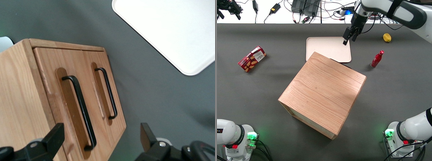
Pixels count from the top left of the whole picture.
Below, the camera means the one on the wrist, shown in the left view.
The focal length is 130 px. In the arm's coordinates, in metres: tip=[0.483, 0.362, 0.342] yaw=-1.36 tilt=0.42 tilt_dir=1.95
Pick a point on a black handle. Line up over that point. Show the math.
Black handle: at (84, 110)
Going straight down, the gripper lands at: (146, 76)
Error right in the image ≈ -0.088 m
Error up in the image ≈ -0.031 m
Image right, in the arm's axes = (cos(yaw), sin(yaw)) = (cos(-1.36), sin(-1.36)) = (0.209, -0.978)
Image up, in the arm's axes = (-sin(yaw), cos(yaw)) = (0.978, 0.209)
Move = error right × image right + error up × image up = -0.088 × (0.209, -0.978) + (-0.031) × (0.978, 0.209) = (-0.049, 0.080) m
Goal = tip + move = (0.483, 0.362) + (-0.049, 0.080) = (0.434, 0.442) m
Length of the move = √((-0.049)² + 0.080²) = 0.094 m
Lined up already (within 0.02 m)? 0.094 ≥ 0.02, so no
